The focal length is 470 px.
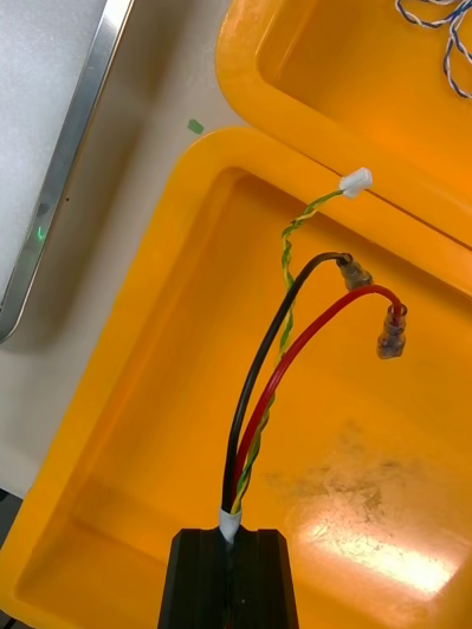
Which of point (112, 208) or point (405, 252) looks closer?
point (405, 252)

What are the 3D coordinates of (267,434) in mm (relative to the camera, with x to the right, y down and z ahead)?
(20, 74, 287)

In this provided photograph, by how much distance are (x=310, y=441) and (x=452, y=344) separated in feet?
0.33

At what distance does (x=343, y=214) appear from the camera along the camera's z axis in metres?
0.18

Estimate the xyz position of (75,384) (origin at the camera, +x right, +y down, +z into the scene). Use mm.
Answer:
(-102, 45, 295)

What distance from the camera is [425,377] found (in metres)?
0.27

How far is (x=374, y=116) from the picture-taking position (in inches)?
8.88

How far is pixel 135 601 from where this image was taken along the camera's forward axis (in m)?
0.30

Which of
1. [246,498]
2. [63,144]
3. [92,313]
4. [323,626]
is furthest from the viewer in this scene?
[323,626]

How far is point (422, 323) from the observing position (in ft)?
0.84

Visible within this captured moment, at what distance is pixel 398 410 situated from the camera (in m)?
0.27

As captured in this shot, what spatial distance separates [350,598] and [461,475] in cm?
12.2

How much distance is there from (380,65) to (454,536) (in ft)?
0.92

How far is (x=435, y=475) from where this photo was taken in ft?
0.93

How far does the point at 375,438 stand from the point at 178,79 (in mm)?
228

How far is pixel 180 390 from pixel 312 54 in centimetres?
19.4

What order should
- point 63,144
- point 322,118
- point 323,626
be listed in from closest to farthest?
1. point 322,118
2. point 63,144
3. point 323,626

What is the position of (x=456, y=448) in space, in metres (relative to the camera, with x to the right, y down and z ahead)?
(0.131, 0.080, 0.278)

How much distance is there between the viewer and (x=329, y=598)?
324mm

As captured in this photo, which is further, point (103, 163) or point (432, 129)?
point (103, 163)

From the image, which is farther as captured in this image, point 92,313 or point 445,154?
point 92,313

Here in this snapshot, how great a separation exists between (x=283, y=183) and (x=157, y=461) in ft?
0.67

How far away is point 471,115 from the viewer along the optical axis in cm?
22.1
